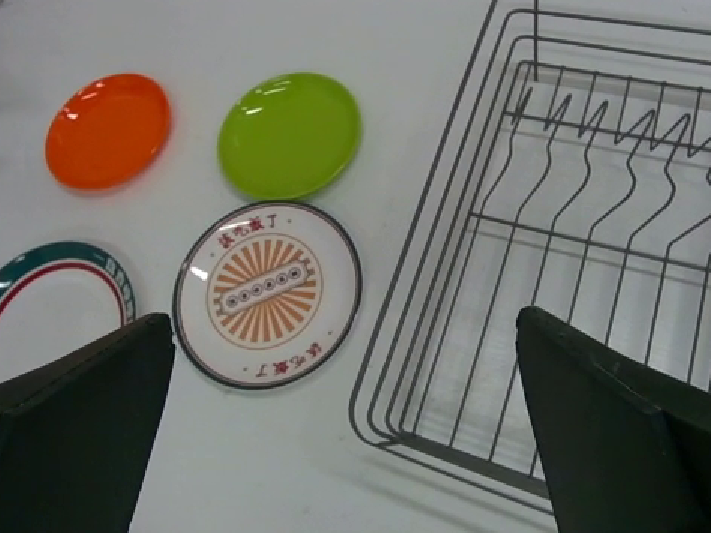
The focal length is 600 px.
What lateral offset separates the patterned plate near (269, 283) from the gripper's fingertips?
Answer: 8.0cm to the left.
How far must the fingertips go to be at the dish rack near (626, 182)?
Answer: 44.2cm.
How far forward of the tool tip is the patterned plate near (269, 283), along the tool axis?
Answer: 24.2cm.
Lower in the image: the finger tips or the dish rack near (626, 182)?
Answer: The finger tips.
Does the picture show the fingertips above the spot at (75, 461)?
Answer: Yes.
